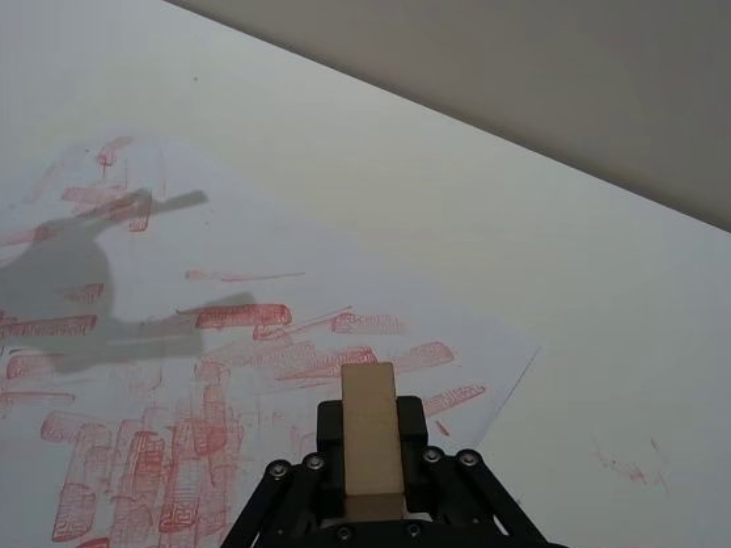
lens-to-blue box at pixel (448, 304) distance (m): can't see any blue box
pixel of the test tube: not in this picture
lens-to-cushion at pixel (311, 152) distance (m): cushion not visible
paper in view: 1
